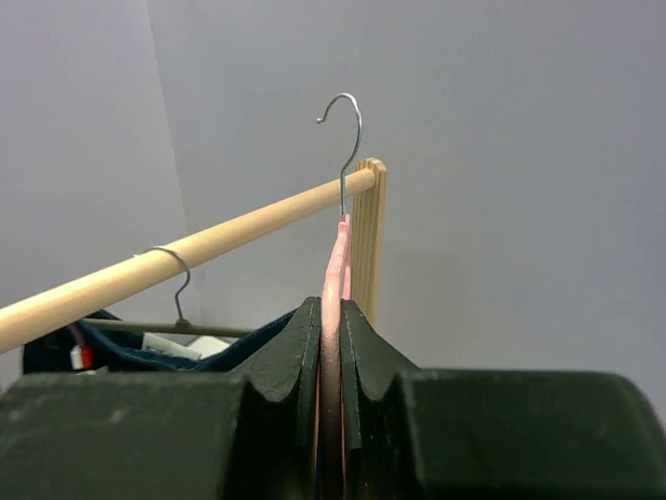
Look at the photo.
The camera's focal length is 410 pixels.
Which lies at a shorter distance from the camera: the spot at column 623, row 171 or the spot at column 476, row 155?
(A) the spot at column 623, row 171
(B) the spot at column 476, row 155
(A) the spot at column 623, row 171
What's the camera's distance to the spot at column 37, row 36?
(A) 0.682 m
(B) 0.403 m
(A) 0.682 m
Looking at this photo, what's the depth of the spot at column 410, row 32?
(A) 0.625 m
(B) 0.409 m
(A) 0.625 m
